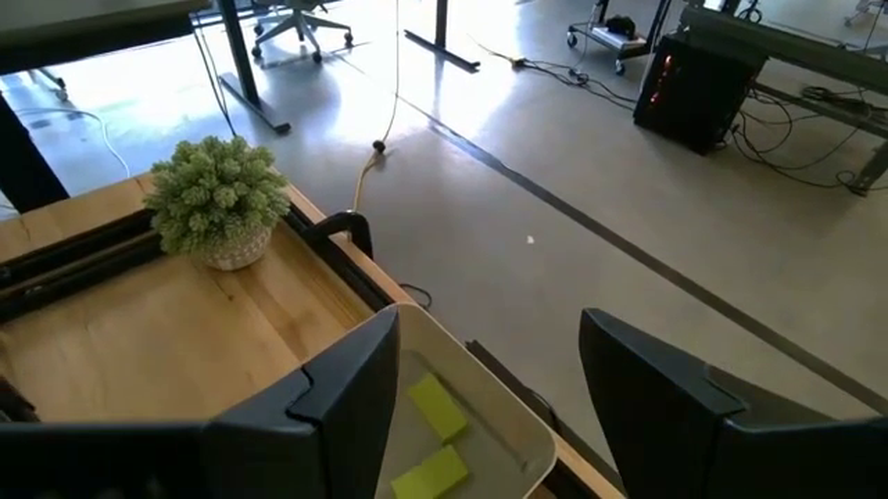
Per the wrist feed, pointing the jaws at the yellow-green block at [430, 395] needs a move down.
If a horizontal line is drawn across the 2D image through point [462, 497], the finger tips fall above it.
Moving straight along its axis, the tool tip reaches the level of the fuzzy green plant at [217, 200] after 35 centimeters.
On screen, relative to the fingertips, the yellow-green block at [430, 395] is lower.
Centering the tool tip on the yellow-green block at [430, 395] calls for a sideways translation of 3 centimeters left.
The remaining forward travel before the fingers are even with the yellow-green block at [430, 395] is 26 centimeters.
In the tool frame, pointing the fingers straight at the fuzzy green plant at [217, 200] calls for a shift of 26 centimeters left and 6 centimeters down.
